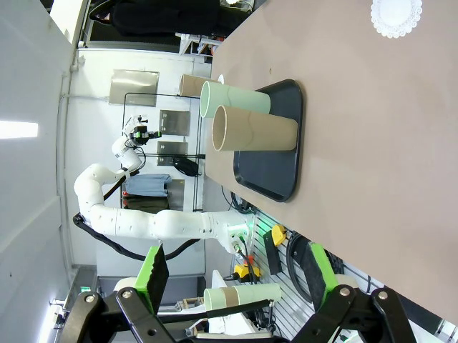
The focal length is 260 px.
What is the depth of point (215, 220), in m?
1.01
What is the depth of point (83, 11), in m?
3.23
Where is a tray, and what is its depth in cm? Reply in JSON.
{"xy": [268, 173], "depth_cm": 62.0}
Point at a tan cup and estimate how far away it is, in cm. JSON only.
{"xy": [240, 130], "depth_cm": 44.0}
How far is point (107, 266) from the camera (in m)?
4.17
